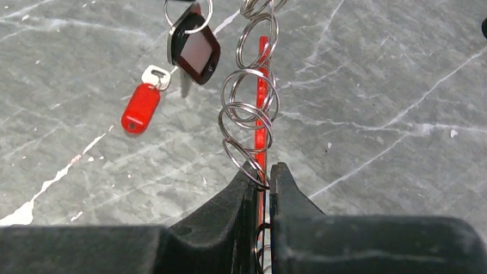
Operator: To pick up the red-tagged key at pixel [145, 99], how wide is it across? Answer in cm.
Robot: 2.3 centimeters
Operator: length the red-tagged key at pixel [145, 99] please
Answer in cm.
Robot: 4.7 centimeters
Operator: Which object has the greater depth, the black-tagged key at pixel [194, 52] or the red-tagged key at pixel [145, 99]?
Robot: The red-tagged key
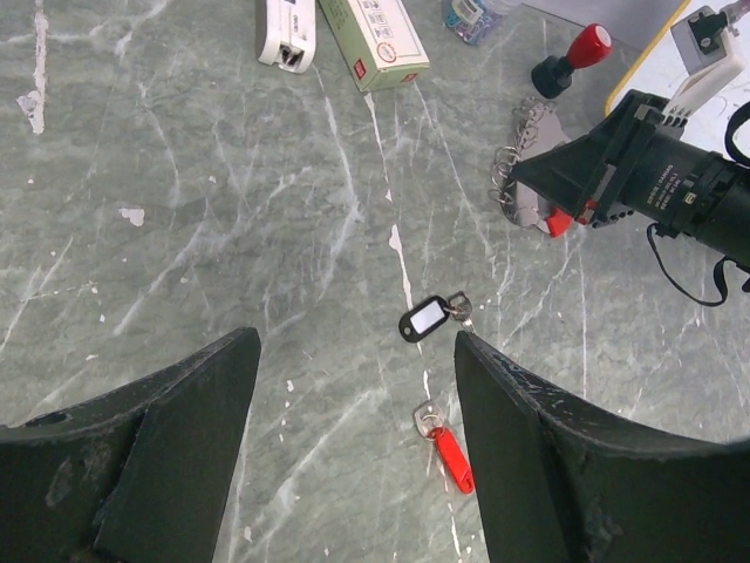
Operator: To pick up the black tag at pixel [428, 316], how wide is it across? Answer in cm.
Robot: 2.2 centimeters
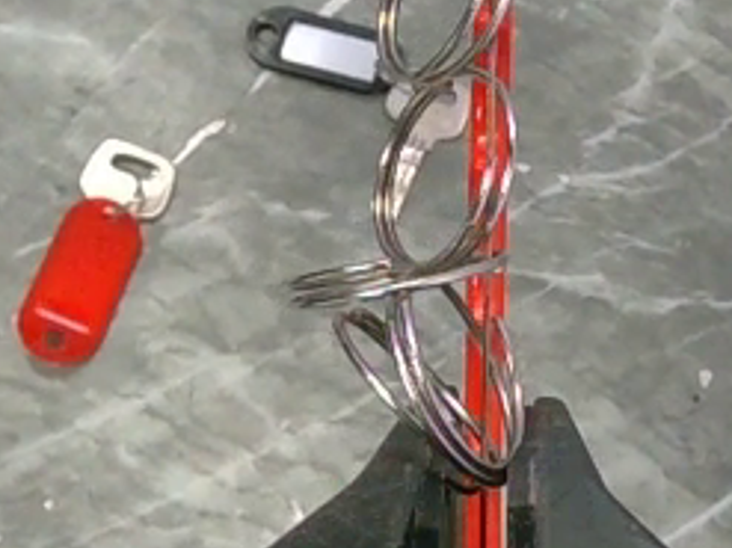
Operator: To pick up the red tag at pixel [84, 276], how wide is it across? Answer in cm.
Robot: 2.2 centimeters
